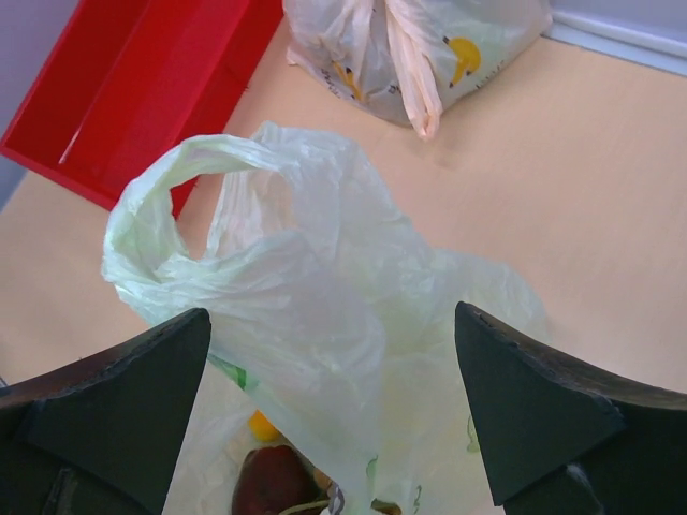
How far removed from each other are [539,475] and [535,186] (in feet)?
1.249

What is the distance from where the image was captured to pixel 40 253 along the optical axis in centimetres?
61.5

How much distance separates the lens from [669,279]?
362 millimetres

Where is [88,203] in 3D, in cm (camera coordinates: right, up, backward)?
(-37.2, 8.3, -60.8)

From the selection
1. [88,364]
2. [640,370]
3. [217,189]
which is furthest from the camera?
[217,189]

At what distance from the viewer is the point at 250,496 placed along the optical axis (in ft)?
1.121

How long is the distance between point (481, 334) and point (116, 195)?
0.596m

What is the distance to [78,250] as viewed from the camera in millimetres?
592

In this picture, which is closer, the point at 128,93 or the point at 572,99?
the point at 572,99

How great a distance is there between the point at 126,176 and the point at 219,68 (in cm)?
21.8

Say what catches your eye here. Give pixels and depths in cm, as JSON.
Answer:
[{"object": "dark red apple", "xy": [274, 483], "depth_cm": 34.7}]

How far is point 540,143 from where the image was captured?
424mm

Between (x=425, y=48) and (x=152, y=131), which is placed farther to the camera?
(x=152, y=131)

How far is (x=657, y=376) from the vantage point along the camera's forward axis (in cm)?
34.9

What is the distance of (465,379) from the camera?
5.45 inches

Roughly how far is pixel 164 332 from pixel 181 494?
0.429 metres

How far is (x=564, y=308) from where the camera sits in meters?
0.383

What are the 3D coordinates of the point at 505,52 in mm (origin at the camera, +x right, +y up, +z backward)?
(154, 202, -406)
